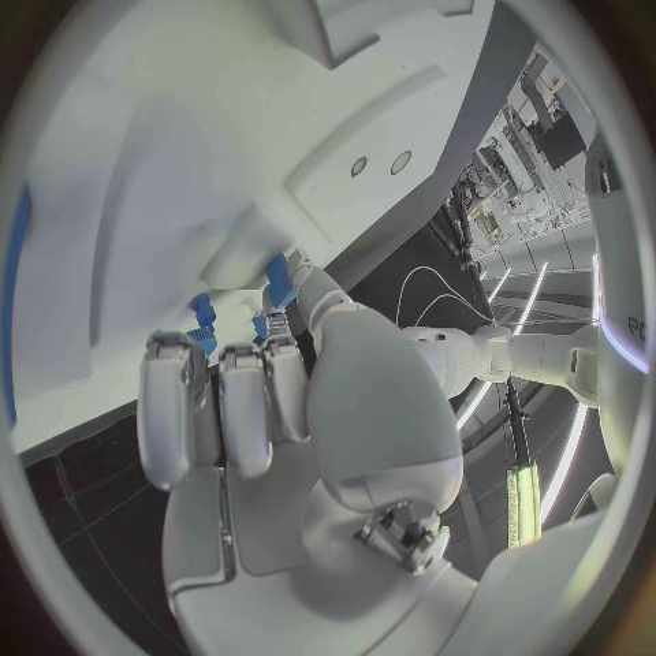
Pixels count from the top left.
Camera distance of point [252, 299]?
17.5 cm.
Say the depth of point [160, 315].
9.2 cm.
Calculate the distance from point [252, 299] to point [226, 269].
7.4 cm.
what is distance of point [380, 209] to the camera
18.9 cm.
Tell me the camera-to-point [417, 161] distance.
13.2 cm.
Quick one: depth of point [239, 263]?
10.7 cm.
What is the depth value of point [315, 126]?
6.5 cm.
